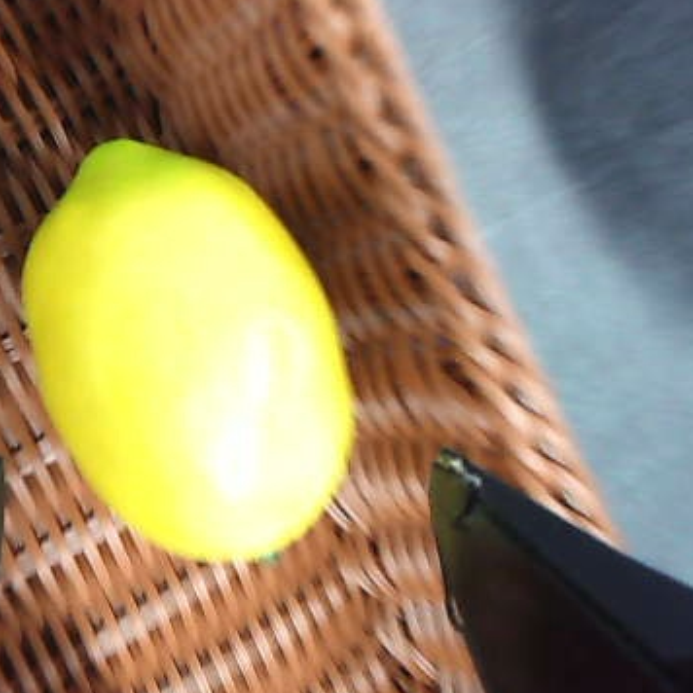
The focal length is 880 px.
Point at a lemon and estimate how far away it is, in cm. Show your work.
Position in the image: (189, 353)
Endpoints: (79, 168), (295, 542)
Apparent span = √((295 - 79)² + (542 - 168)²) = 432 px
True span ≈ 7.8 cm
Distance from the camera = focal length × true span / apparent span = 880 × 7.8 / 432 = 15.9 cm
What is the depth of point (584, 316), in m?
0.23
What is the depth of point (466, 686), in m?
0.20
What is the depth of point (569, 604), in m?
0.09
